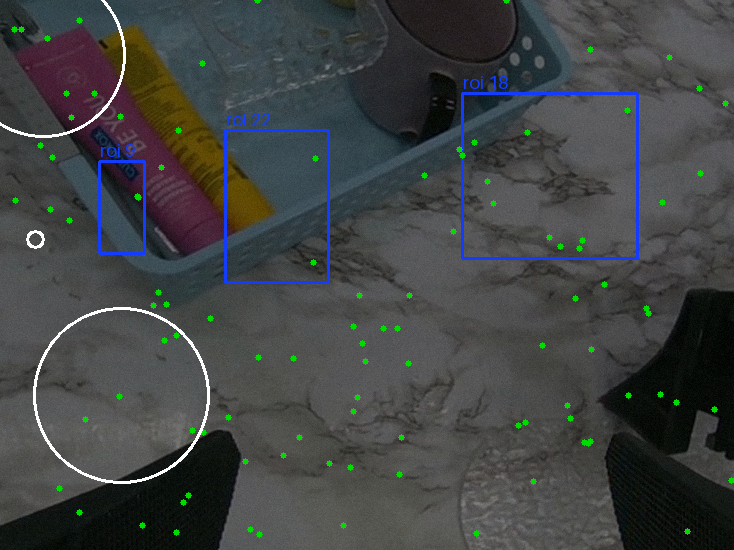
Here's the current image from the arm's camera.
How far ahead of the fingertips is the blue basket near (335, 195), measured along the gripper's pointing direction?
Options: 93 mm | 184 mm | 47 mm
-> 184 mm
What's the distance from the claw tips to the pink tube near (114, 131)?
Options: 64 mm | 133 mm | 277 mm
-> 277 mm
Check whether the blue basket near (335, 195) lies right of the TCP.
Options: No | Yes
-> No
